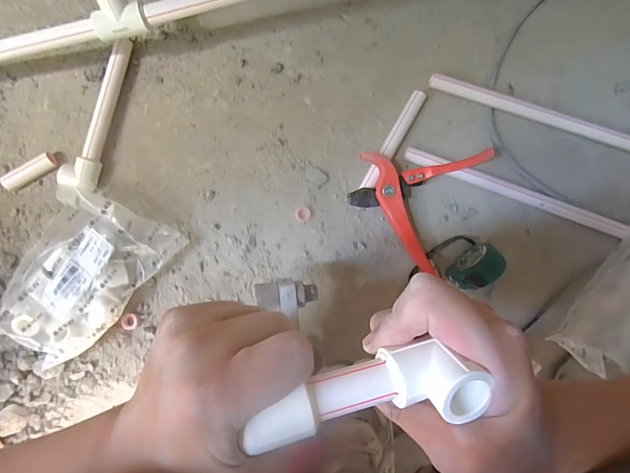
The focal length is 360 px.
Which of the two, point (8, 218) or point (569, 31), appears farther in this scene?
point (569, 31)

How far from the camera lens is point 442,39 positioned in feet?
1.754

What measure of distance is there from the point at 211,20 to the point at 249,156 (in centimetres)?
18.4

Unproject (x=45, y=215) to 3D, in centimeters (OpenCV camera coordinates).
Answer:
(-35.1, -2.7, 46.5)

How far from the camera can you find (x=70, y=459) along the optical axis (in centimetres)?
17.8

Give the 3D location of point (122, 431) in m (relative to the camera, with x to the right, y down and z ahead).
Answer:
(-0.097, 0.098, 0.180)

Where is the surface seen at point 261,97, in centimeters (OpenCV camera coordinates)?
(-7.4, -19.3, 50.2)

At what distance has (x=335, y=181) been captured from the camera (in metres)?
0.514

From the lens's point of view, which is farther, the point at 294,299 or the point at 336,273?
the point at 336,273

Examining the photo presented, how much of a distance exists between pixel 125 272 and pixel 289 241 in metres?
0.213

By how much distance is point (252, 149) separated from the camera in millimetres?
500

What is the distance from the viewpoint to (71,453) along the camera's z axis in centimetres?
18.1

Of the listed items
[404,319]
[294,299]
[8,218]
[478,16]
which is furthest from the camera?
[478,16]

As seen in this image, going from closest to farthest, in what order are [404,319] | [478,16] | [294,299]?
[404,319], [294,299], [478,16]

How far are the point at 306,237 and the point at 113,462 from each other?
1.195ft

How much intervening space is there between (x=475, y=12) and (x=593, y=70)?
0.684 feet

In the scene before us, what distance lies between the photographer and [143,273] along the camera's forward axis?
46.2 cm

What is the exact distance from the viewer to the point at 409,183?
500mm

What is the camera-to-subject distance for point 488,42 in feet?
1.769

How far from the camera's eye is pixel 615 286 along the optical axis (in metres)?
0.504

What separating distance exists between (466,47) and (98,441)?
0.618m

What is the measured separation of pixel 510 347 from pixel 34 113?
58.2 cm
